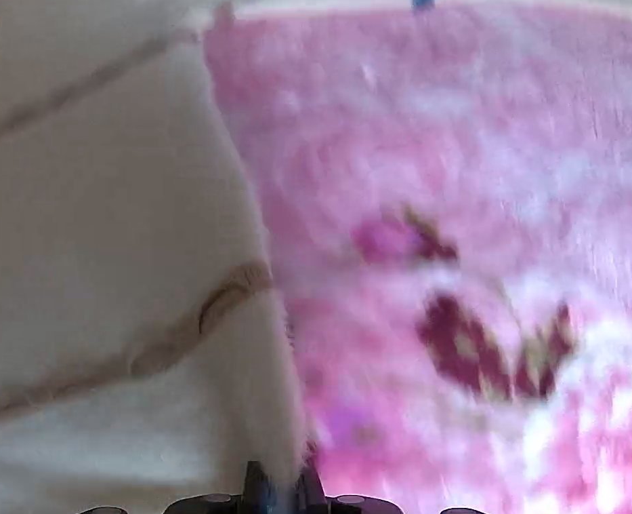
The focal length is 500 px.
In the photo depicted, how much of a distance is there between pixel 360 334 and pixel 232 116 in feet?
0.460

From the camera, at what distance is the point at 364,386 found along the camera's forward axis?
18.3cm

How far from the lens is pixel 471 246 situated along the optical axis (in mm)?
214

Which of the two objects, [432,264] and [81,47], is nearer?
[432,264]

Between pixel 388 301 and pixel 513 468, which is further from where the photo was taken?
pixel 388 301

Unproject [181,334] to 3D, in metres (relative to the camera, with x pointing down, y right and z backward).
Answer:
(0.028, -0.049, -0.182)

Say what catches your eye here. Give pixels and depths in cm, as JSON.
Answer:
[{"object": "pink blanket", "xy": [555, 192], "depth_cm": 22.9}]

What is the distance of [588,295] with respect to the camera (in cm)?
19.6

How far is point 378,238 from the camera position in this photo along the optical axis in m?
0.219

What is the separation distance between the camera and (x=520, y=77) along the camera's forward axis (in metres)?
0.280

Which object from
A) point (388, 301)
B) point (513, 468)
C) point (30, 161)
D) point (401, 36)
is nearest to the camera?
point (513, 468)

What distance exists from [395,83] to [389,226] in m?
0.105

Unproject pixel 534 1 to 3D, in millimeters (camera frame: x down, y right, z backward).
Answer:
(-207, 170, -337)

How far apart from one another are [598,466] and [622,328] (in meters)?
0.060

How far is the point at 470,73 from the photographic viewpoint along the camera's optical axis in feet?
0.928

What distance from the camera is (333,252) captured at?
8.46 inches

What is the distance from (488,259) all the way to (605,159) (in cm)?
10.5

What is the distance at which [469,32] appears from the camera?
1.014 feet
